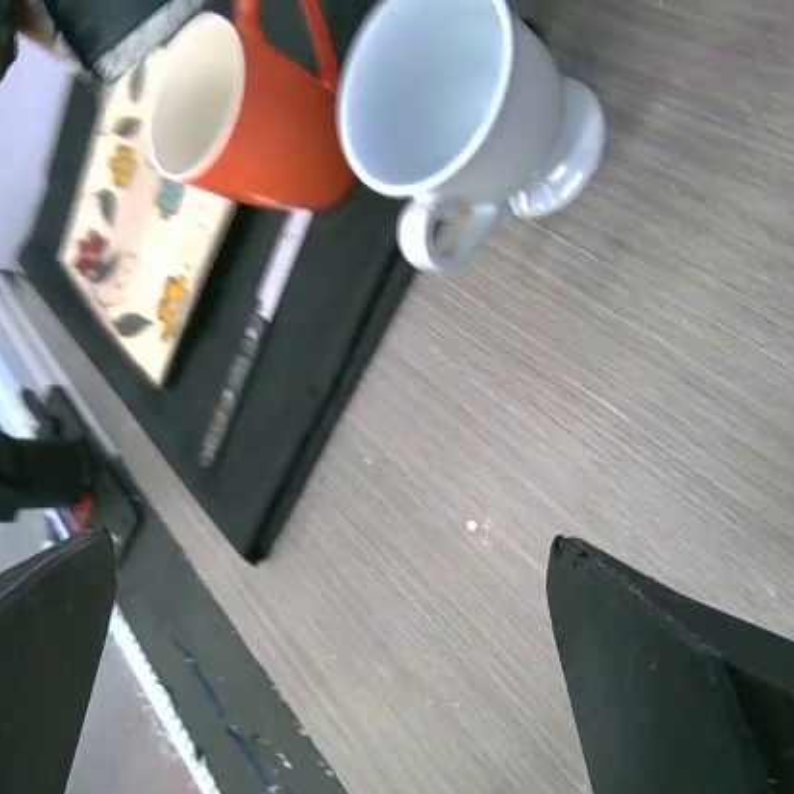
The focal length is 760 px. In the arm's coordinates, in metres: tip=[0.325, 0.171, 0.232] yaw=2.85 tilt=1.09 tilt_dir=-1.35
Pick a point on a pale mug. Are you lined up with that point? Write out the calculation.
Pale mug: pixel (462, 120)
Spot straight below the gripper: (699, 511)
Offset right in the picture ≈ -0.089 m
Offset up in the picture ≈ 0.175 m
Picture right, in the arm's axes = (cos(yaw), sin(yaw)) = (cos(2.85), sin(2.85)) = (-0.958, 0.287)
Picture up, in the arm's axes = (-sin(yaw), cos(yaw)) = (-0.287, -0.958)
Move = offset right × picture right + offset up × picture up = -0.089 × (-0.958, 0.287) + 0.175 × (-0.287, -0.958) = (0.035, -0.193) m
New position = tip + move = (0.325, 0.171) + (0.035, -0.193) = (0.360, -0.022) m
Length of the move = √(0.035² + (-0.193)²) = 0.196 m
Lined up (within 0.02 m)? 0.196 ≥ 0.02, so no
